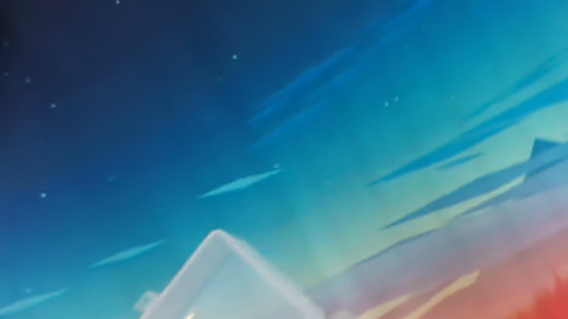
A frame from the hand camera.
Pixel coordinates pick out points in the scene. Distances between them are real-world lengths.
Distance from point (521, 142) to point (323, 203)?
15.9 centimeters
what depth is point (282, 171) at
57.7 centimeters
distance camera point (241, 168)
58.1 centimeters
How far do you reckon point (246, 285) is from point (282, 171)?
9.2 centimeters
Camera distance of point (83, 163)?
59.9 centimeters
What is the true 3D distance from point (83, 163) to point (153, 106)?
7.0 centimeters
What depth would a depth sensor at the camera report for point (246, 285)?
57.6 centimeters
